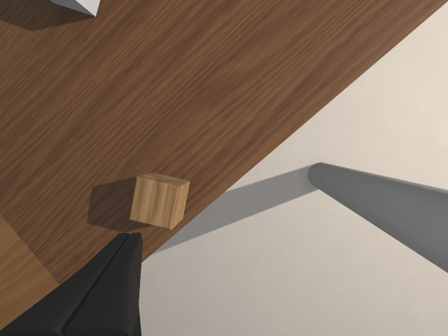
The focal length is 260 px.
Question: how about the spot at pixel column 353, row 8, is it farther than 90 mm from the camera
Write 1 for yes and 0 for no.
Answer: 1

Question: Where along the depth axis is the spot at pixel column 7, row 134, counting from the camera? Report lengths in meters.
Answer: around 0.205 m

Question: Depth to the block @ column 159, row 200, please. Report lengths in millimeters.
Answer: around 165 mm

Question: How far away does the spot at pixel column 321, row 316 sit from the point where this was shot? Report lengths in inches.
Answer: around 38.4 in

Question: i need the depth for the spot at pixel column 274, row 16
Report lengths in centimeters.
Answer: around 17.6 cm

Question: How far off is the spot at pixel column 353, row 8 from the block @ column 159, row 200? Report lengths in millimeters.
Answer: around 174 mm

